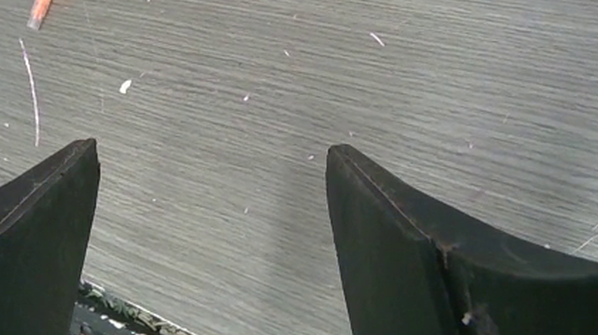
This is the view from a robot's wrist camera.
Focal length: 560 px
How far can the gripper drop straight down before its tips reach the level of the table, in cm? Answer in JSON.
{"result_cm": 14.7}
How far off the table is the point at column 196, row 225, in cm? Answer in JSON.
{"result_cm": 0.0}
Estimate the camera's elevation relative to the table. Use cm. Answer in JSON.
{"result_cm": 28.4}
